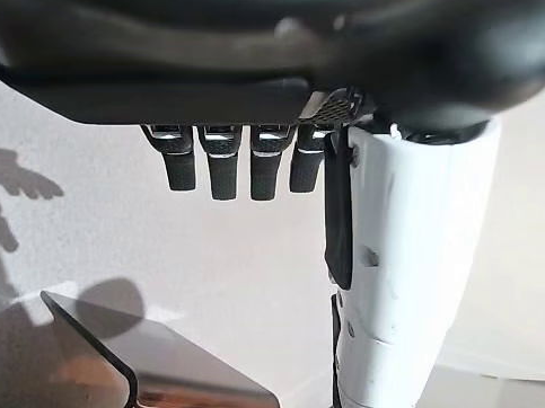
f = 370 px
Quick check: how far is pixel (x=425, y=401) from the brown stand at (x=159, y=398), in centimetres? Answer in JSON. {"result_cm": 123.7}
Work out how far pixel (x=168, y=296) is from pixel (x=38, y=245). Measure in centimetres. Answer in JSON. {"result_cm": 29.9}
Where along the depth axis is pixel (x=38, y=245), counting from the camera, in centimetres? Answer in JSON. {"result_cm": 62.3}
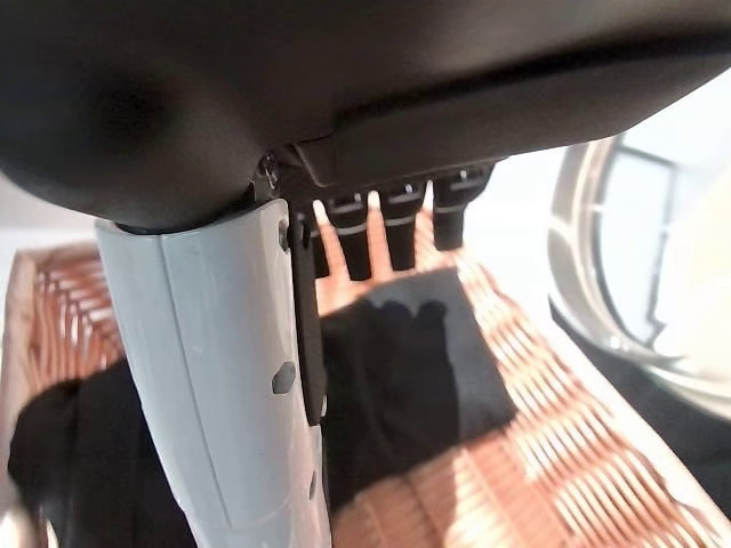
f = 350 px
Quick check: how far is pixel (x=29, y=531) from pixel (x=85, y=268), in centimetres? Answer in JSON. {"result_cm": 14.0}
Work out how far pixel (x=79, y=435) is from pixel (x=90, y=373). Measure in centimetres. Answer in JSON. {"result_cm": 3.3}
Where along the depth axis is pixel (x=50, y=472), counting from the camera, in centimetres? Answer in JSON. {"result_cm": 17.9}
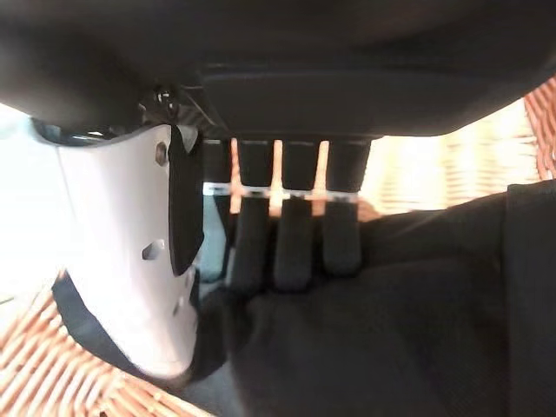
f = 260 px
Quick check: how far is pixel (x=95, y=63) from pixel (x=50, y=79), in centimetres? Answer in JSON. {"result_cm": 0.9}
Work out how far pixel (x=56, y=101) is from pixel (x=73, y=87). Measure in centimetres. Answer in JSON. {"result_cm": 0.5}
Where along the depth axis is pixel (x=94, y=66), counting from the camera, in centimetres? Answer in JSON. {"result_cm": 5.1}
